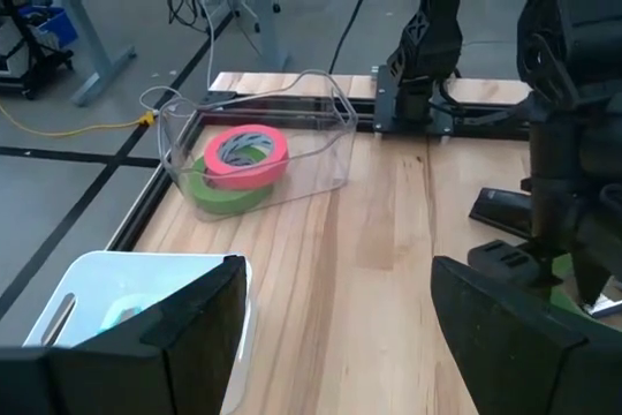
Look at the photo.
Question: What left/right and up/down correction puts the green tape roll at [616, 302] dead ahead of the jaws?
(A) right 30.8 cm; down 16.4 cm
(B) left 30.8 cm; down 16.4 cm
(C) left 30.8 cm; up 16.4 cm
(D) right 30.8 cm; up 16.4 cm
Answer: (A)

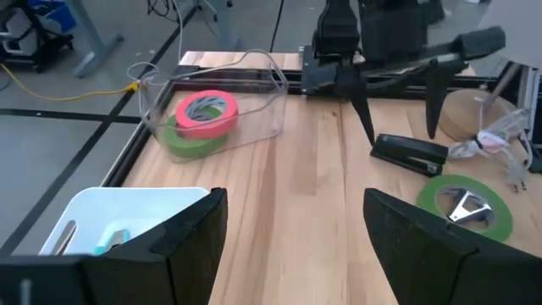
Question: What left/right and up/down correction puts the metal stapler remover at [461, 206] dead ahead of the jaws?
(A) right 27.2 cm; down 15.6 cm
(B) left 27.2 cm; down 15.6 cm
(C) left 27.2 cm; up 15.6 cm
(D) right 27.2 cm; up 15.6 cm
Answer: (A)

